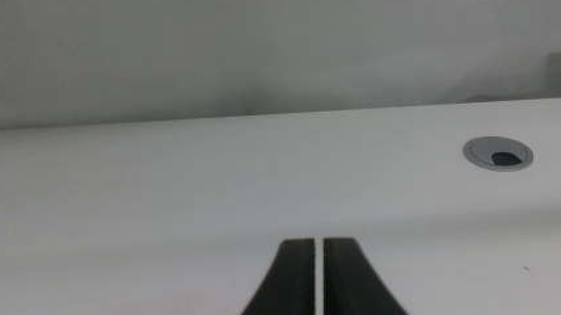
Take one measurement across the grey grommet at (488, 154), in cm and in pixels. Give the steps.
Physical size ≈ 6.0 cm
Edges: (464, 154), (532, 154)
Size in the image = 532 - 464 = 68 px
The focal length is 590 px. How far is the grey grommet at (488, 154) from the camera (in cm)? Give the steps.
Distance from the camera = focal length * physical size / size in the image = 590 * 6.0 / 68 = 52.1 cm
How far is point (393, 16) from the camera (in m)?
0.613
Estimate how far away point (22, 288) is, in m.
0.404
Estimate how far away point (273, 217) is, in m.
0.465
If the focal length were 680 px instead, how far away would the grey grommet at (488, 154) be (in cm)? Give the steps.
Distance from the camera = focal length * physical size / size in the image = 680 * 6.0 / 68 = 60.0 cm
